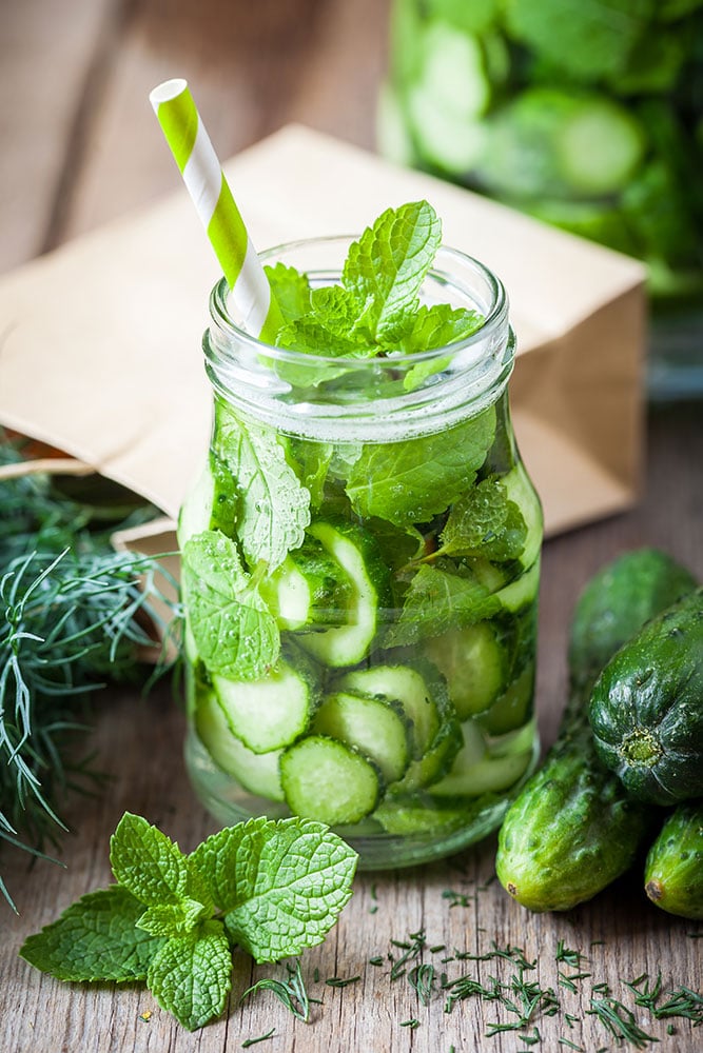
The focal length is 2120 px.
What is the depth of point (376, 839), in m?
0.506
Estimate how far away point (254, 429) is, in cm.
47.8
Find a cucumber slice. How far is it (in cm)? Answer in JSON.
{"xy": [359, 594], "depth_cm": 47.4}
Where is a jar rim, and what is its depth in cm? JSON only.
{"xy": [362, 364], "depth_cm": 45.3}
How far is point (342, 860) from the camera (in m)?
0.474
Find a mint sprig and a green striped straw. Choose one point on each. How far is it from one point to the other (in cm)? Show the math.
Mint sprig: pixel (200, 910), depth ≈ 47.9 cm
Green striped straw: pixel (216, 209), depth ≈ 46.3 cm
Difference across the image ≈ 15.6 cm
Depth difference = 47.9 − 46.3 = 1.6 cm
Straight-line distance = √(difference across the image² + depth difference²) = √(15.6² + 1.6²) = 15.7 cm
